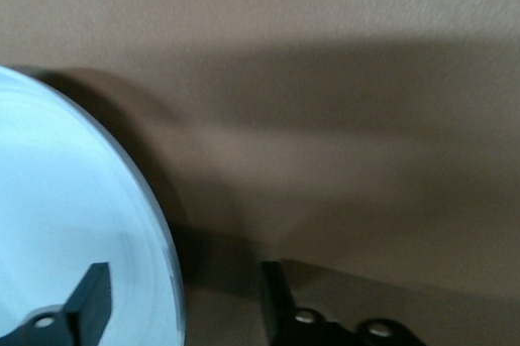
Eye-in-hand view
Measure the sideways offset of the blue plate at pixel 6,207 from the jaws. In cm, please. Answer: 10.1 centimetres left
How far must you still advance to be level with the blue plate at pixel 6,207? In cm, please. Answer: approximately 5.2 centimetres
